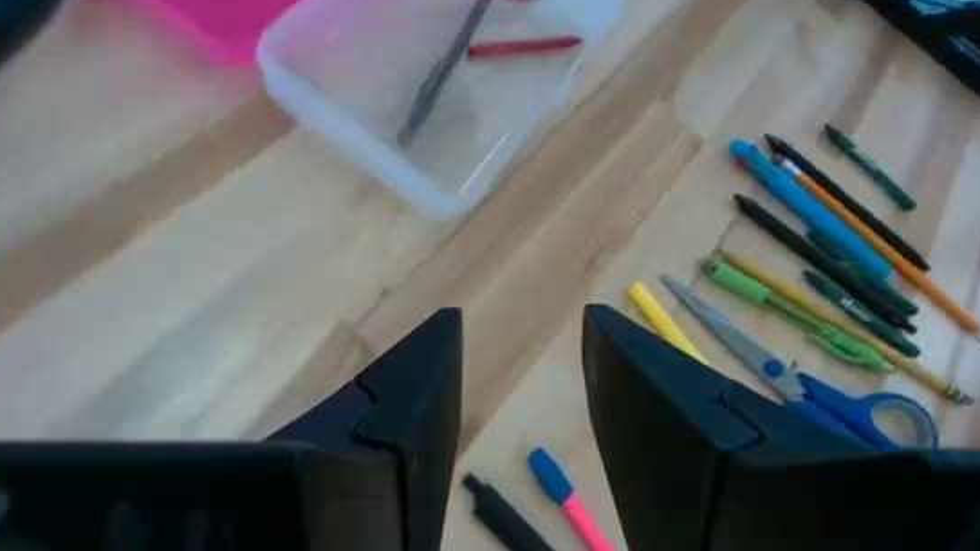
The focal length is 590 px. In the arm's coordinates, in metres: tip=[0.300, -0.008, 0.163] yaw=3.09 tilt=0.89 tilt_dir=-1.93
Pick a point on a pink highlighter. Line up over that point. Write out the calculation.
Pink highlighter: pixel (544, 465)
Spot straight below the gripper: (357, 453)
Error right in the picture ≈ 0.083 m
Error up in the picture ≈ -0.003 m
Picture right, in the arm's axes = (cos(yaw), sin(yaw)) = (cos(3.09), sin(3.09)) = (-0.999, 0.052)
Picture up, in the arm's axes = (-sin(yaw), cos(yaw)) = (-0.052, -0.999)
Move = error right * picture right + error up * picture up = 0.083 * (-0.999, 0.052) + (-0.003) * (-0.052, -0.999) = (-0.083, 0.007) m
New position = tip + move = (0.300, -0.008) + (-0.083, 0.007) = (0.217, -0.001) m
Length of the move = sqrt((-0.083)^2 + 0.007^2) = 0.083 m
Already lined up (within 0.02 m)? 0.083 >= 0.02, so no
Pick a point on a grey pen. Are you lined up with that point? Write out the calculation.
Grey pen: pixel (439, 74)
Spot straight below the gripper: (357, 453)
Error right in the picture ≈ 0.027 m
Error up in the picture ≈ 0.215 m
Picture right, in the arm's axes = (cos(yaw), sin(yaw)) = (cos(3.09), sin(3.09)) = (-0.999, 0.052)
Picture up, in the arm's axes = (-sin(yaw), cos(yaw)) = (-0.052, -0.999)
Move = error right * picture right + error up * picture up = 0.027 * (-0.999, 0.052) + 0.215 * (-0.052, -0.999) = (-0.038, -0.213) m
New position = tip + move = (0.300, -0.008) + (-0.038, -0.213) = (0.262, -0.221) m
Length of the move = sqrt((-0.038)^2 + (-0.213)^2) = 0.216 m
Lined up (within 0.02 m)? 0.216 >= 0.02, so no
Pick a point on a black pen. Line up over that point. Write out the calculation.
Black pen: pixel (840, 273)
Spot straight below the gripper: (357, 453)
Error right in the picture ≈ 0.299 m
Error up in the picture ≈ 0.121 m
Picture right, in the arm's axes = (cos(yaw), sin(yaw)) = (cos(3.09), sin(3.09)) = (-0.999, 0.052)
Picture up, in the arm's axes = (-sin(yaw), cos(yaw)) = (-0.052, -0.999)
Move = error right * picture right + error up * picture up = 0.299 * (-0.999, 0.052) + 0.121 * (-0.052, -0.999) = (-0.305, -0.105) m
New position = tip + move = (0.300, -0.008) + (-0.305, -0.105) = (-0.005, -0.113) m
Length of the move = sqrt((-0.305)^2 + (-0.105)^2) = 0.323 m
Already lined up (within 0.02 m)? 0.323 >= 0.02, so no
